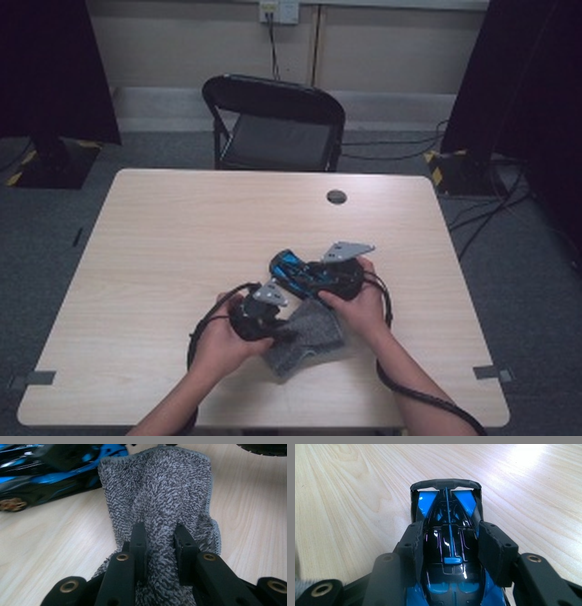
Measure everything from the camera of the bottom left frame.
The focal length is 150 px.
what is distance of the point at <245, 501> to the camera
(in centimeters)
It's 18.7 cm away.
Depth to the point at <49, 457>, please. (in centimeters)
About 11.1 cm.
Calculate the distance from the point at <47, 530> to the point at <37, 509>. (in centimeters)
Somewhere around 2.4 cm.
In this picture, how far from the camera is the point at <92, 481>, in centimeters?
About 14.6 cm from the camera.
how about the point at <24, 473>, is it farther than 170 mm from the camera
nope
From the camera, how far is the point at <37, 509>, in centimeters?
Looks like 13.8 cm.
